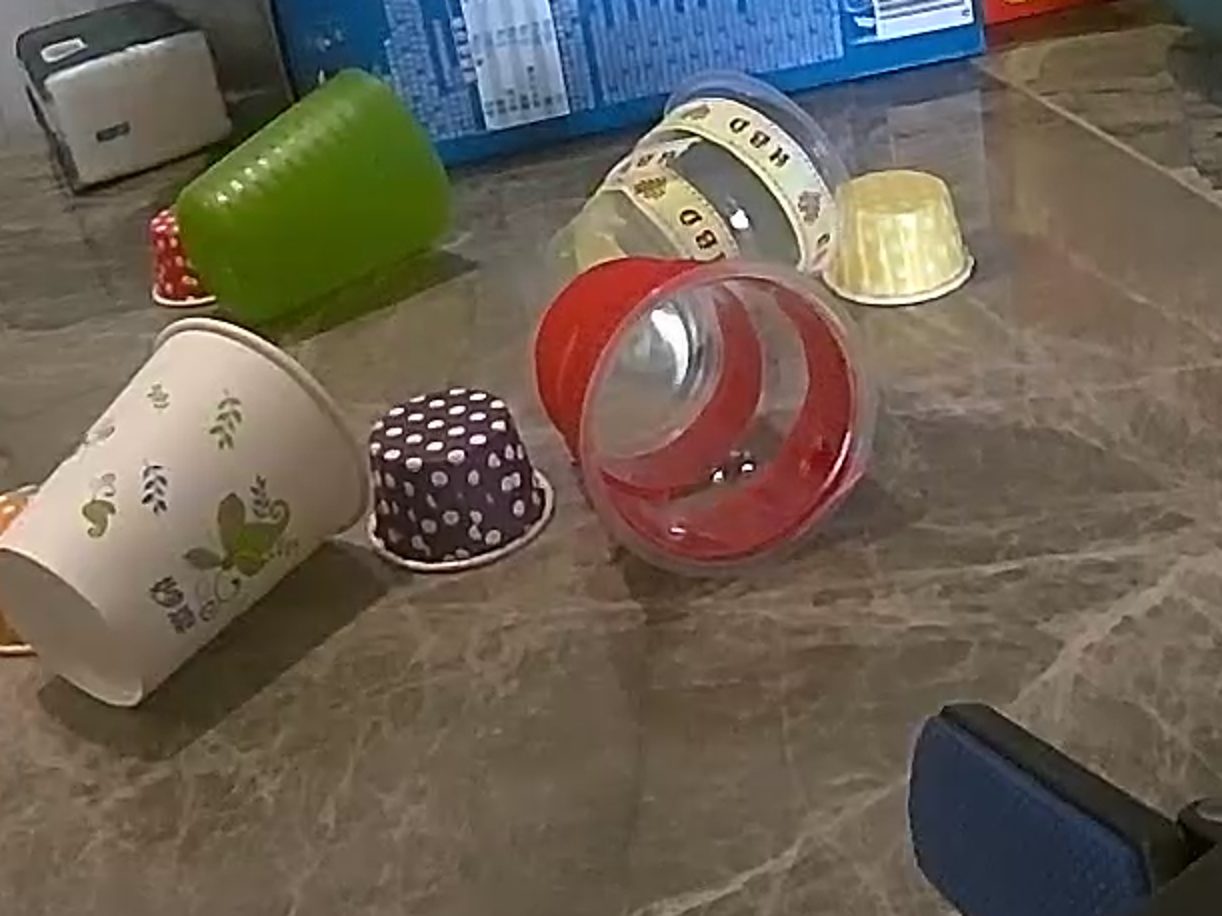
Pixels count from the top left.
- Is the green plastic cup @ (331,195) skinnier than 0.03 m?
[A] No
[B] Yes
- A
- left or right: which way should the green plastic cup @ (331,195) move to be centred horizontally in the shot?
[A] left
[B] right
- B
